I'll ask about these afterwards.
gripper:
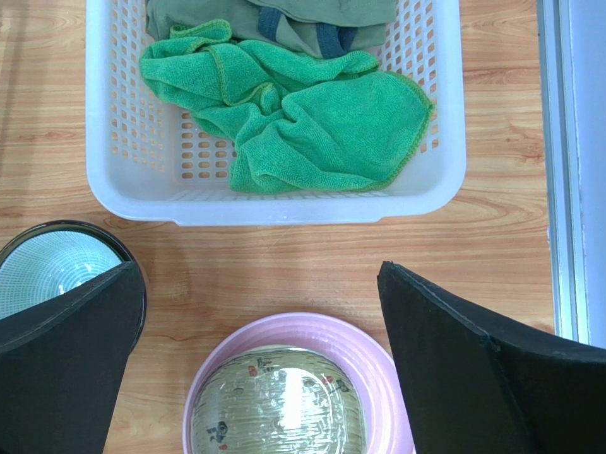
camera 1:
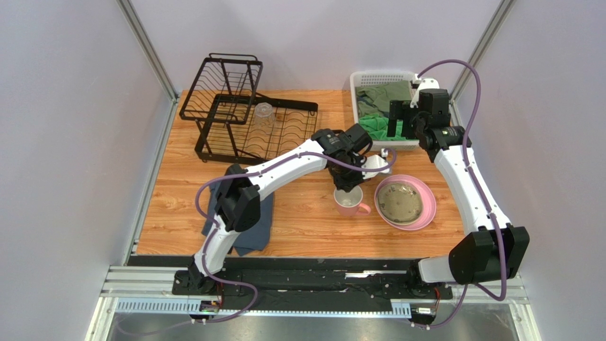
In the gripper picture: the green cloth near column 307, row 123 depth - 31.8cm
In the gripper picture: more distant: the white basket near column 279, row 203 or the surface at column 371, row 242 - The surface at column 371, row 242
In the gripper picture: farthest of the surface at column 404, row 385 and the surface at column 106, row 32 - The surface at column 106, row 32
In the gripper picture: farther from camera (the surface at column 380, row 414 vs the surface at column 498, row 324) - The surface at column 380, row 414
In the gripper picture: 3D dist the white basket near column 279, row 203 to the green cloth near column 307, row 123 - 7.8cm
